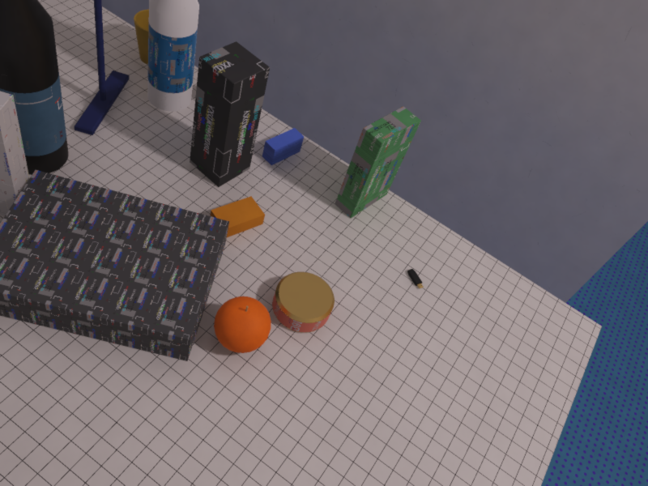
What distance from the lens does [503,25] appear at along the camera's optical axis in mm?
1130

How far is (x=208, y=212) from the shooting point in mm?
952

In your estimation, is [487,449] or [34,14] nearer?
[34,14]

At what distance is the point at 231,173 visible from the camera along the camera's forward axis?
39.01 inches

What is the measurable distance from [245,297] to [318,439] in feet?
0.664

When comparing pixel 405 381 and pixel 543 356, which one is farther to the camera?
pixel 543 356

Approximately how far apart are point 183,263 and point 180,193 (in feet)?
0.613

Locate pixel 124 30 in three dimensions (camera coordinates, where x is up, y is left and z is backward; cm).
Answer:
(41.0, 38.5, -117.9)

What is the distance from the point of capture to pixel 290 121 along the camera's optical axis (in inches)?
61.83

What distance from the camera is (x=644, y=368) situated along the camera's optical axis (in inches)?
80.64

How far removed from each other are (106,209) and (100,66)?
11.05 inches

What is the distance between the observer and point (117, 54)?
3.709 ft

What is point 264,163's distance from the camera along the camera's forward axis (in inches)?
41.23

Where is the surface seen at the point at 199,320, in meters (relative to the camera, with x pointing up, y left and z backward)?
(-0.103, 0.165, -0.813)

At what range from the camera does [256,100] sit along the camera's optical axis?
902 millimetres

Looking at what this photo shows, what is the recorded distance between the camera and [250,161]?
1015 mm

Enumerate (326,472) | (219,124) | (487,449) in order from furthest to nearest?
1. (219,124)
2. (487,449)
3. (326,472)

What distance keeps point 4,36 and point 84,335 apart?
1.239ft

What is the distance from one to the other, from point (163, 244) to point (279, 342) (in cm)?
20.6

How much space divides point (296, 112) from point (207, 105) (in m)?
0.667

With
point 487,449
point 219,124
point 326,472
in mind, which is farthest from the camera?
point 219,124

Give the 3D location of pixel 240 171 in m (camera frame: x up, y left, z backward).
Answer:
(0.118, 0.138, -1.009)

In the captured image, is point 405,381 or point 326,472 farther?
point 405,381
